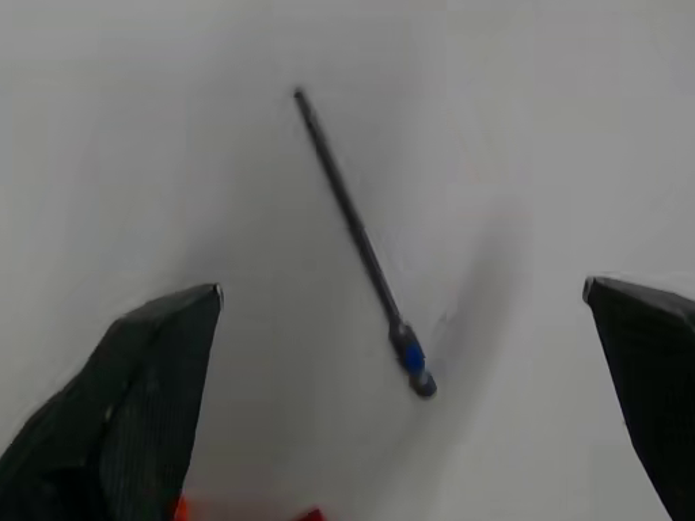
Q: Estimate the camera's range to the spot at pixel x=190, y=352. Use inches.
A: approx. 3.4 in
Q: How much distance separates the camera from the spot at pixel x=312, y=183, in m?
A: approx. 0.156 m
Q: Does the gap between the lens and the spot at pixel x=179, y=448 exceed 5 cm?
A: yes
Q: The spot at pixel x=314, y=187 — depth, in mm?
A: approx. 157 mm
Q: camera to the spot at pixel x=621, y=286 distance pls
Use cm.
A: approx. 8.9 cm
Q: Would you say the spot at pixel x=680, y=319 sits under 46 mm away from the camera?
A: no
